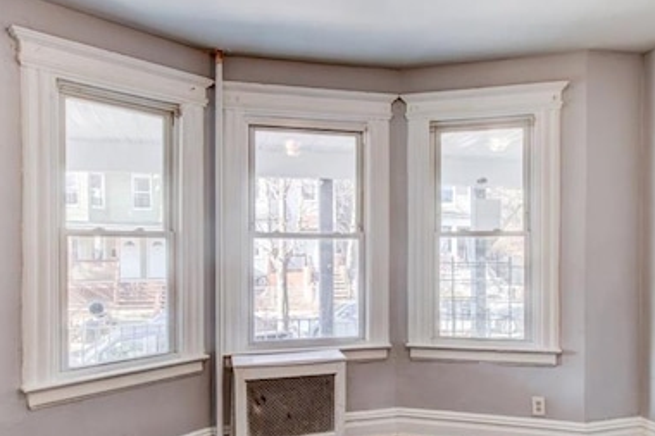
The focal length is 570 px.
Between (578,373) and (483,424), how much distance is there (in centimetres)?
72

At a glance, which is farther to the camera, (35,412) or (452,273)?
(452,273)

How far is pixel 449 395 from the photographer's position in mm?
3832

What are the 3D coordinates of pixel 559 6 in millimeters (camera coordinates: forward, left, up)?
(3043, -1217, 1098)

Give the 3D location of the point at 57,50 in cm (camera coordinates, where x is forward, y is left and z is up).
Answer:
(304, 136, 83)

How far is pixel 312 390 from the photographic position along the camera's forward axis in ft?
11.6

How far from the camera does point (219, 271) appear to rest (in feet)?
12.0

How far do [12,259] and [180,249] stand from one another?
926mm

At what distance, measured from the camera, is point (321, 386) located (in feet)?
11.7

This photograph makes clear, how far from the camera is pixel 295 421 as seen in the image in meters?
3.50

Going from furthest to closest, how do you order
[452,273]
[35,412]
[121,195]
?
[452,273] > [121,195] > [35,412]

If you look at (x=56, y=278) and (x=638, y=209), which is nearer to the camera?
(x=56, y=278)

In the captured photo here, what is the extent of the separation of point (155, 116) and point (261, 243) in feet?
3.32

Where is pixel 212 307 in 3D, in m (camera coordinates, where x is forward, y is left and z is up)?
(3.66, 0.74, -0.59)

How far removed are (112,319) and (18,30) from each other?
153 cm

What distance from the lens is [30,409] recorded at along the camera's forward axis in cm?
280

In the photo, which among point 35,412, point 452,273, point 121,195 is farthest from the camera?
point 452,273

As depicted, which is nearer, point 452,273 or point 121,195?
point 121,195

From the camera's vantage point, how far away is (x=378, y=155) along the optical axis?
4.02m

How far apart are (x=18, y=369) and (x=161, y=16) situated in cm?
198

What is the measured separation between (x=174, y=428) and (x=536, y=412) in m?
2.34

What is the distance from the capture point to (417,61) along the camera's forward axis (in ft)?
12.9

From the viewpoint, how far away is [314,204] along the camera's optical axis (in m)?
3.95
